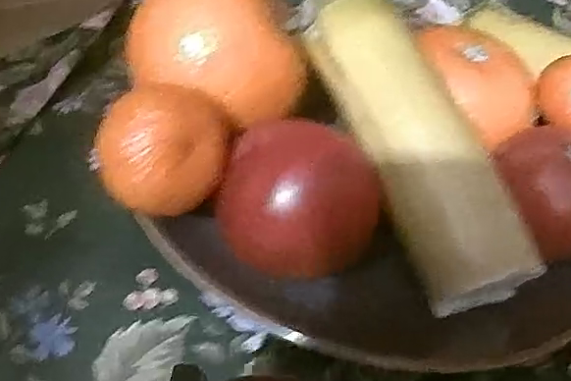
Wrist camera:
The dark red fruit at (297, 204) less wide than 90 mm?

Yes.

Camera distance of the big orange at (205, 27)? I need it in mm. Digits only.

178

